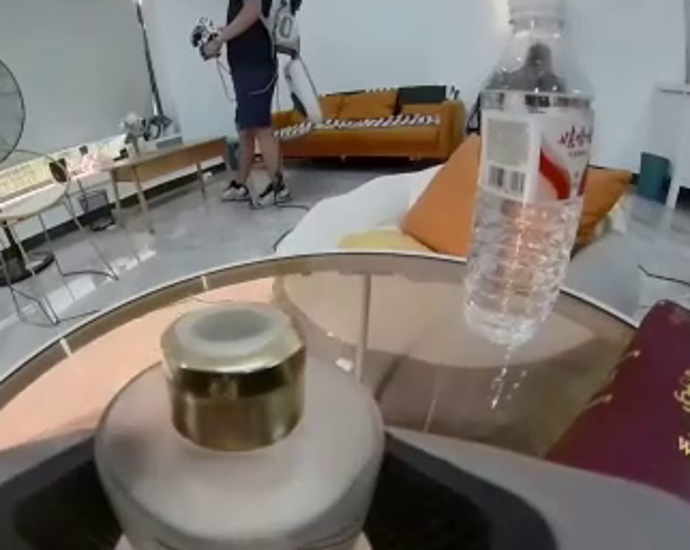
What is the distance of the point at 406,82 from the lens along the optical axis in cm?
278.6

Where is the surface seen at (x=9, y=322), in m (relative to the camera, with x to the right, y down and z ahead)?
(-1.476, 0.231, 0.937)

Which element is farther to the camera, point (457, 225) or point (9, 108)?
point (9, 108)

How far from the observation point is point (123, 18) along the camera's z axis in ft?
6.759

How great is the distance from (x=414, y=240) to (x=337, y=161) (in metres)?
2.402

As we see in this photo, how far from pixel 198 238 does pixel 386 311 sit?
1540mm

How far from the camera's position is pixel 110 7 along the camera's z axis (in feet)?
6.266

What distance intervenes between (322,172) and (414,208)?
6.403 ft

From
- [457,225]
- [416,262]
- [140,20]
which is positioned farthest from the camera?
[140,20]

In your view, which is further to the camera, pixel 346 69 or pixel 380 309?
pixel 346 69

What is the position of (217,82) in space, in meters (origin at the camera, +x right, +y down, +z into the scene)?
(-1.275, -2.141, 3.022)

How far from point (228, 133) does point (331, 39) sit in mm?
1504

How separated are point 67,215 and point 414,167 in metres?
2.916

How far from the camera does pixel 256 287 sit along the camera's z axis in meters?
0.375

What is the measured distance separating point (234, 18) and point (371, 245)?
4.954ft

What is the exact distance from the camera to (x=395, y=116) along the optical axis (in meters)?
2.660

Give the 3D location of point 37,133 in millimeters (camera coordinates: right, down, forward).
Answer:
(-2351, -1181, 1672)

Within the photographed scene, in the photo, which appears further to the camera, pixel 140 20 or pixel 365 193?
pixel 140 20

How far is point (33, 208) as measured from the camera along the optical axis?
861 mm

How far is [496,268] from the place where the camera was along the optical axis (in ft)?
0.770

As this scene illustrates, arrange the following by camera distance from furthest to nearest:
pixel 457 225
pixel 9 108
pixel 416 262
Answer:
1. pixel 9 108
2. pixel 457 225
3. pixel 416 262

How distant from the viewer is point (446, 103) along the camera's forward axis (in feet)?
7.623

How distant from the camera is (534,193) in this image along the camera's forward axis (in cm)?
19.1
